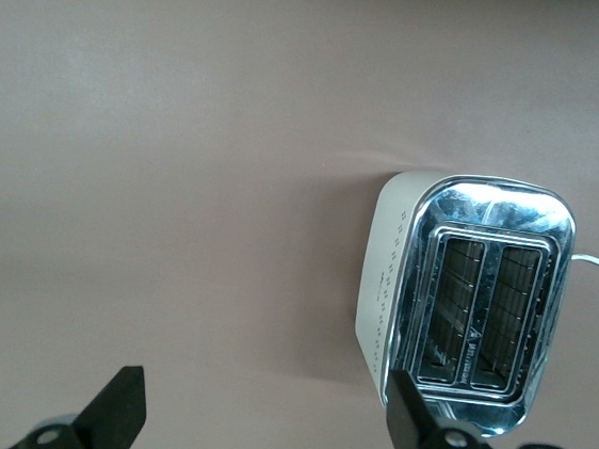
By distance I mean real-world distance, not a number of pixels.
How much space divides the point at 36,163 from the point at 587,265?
744 mm

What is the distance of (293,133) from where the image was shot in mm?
525

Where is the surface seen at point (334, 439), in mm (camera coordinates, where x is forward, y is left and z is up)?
(592, -50, -312)

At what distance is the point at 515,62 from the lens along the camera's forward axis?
1.707 ft

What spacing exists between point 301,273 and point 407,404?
0.432m

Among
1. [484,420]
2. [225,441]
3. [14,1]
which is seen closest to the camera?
[484,420]

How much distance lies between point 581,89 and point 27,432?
0.882 metres

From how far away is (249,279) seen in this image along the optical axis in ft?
1.809

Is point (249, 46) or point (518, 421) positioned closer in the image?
point (518, 421)

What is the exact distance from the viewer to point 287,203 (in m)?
0.538

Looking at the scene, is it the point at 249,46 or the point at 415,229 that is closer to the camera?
the point at 415,229

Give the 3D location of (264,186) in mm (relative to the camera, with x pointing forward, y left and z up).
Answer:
(533, 45, 49)

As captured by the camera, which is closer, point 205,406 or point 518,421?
point 518,421

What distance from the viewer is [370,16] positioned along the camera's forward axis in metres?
0.506

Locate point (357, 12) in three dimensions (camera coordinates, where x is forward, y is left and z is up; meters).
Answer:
(0.505, -0.071, 0.260)

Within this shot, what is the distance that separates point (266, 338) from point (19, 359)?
1.119 feet

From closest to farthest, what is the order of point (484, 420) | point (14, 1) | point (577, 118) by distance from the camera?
1. point (484, 420)
2. point (14, 1)
3. point (577, 118)

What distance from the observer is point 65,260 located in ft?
1.768

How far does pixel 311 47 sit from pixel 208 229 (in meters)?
0.264

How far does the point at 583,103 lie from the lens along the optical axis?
53.1 cm

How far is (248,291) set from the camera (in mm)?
554

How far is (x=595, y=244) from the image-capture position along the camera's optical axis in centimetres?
56.1

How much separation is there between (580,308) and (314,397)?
39.2 centimetres
